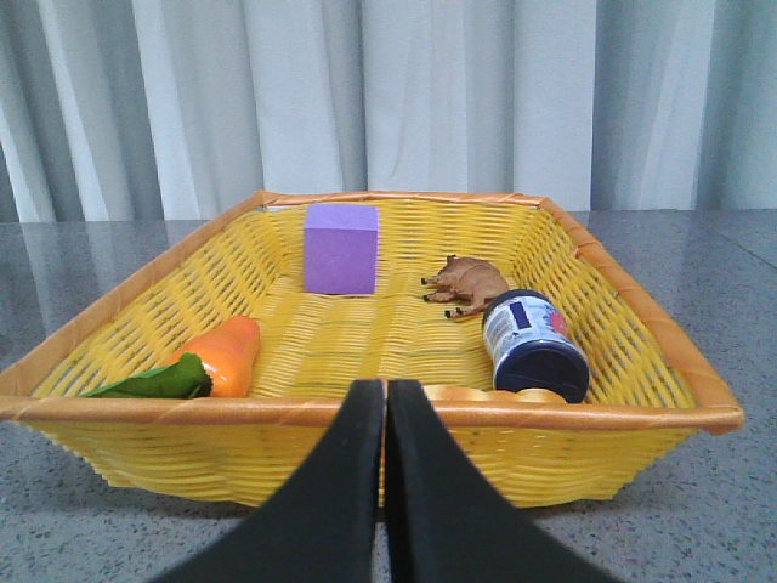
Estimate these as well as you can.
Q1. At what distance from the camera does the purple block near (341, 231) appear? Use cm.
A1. That's 48 centimeters.

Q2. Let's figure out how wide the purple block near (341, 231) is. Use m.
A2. Probably around 0.06 meters.

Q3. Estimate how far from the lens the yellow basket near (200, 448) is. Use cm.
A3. That's 24 centimeters.

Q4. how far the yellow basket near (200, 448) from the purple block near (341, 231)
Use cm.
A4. That's roughly 26 centimeters.

